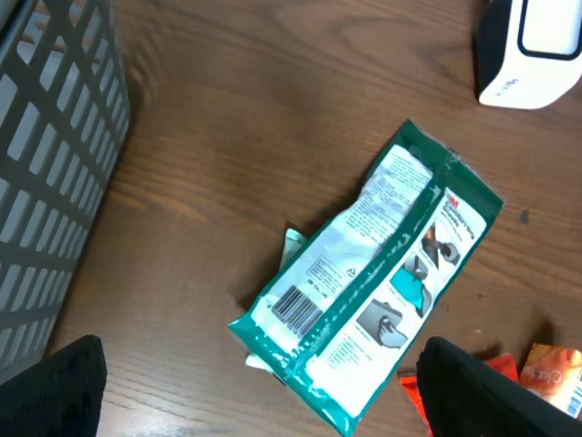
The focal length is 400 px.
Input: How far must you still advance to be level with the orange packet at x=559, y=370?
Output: Approximately 0.184 m.
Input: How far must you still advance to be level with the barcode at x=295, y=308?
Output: Approximately 0.199 m.
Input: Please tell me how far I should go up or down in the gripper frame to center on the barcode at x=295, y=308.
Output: Shift 0.146 m down.
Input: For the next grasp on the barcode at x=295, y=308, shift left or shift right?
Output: Looks like right.
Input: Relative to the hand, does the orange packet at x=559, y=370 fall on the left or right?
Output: Right, as far as I can tell.
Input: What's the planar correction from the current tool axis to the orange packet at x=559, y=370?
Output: Move 0.270 m right and 0.204 m down.
